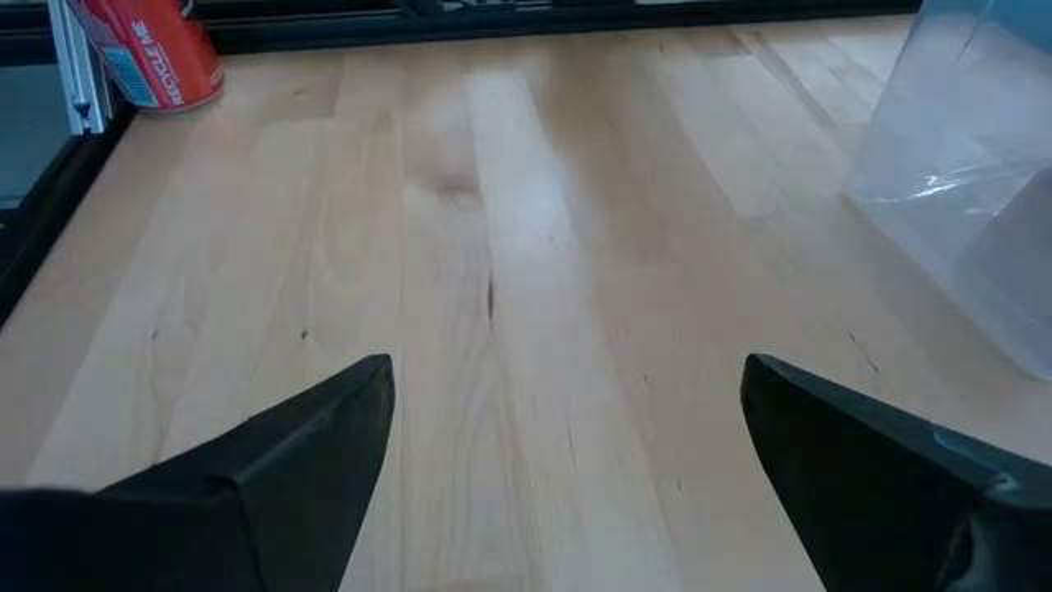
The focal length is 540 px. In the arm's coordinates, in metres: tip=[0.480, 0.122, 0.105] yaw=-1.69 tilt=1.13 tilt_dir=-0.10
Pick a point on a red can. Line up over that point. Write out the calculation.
Red can: at (148, 38)
Where the gripper would land: (564, 560)
Offset right in the picture ~ -0.246 m
Offset up in the picture ~ 0.278 m
Picture right, in the arm's axes = (cos(yaw), sin(yaw)) = (cos(-1.69), sin(-1.69)) = (-0.119, -0.993)
Picture up, in the arm's axes = (-sin(yaw), cos(yaw)) = (0.993, -0.119)
Move = offset right * picture right + offset up * picture up = -0.246 * (-0.119, -0.993) + 0.278 * (0.993, -0.119) = (0.305, 0.211) m
Target = tip + move = (0.480, 0.122) + (0.305, 0.211) = (0.785, 0.333) m
Length of the move = sqrt(0.305**2 + 0.211**2) = 0.371 m
Lined up before moving (within 0.02 m)? 0.371 >= 0.02, so no
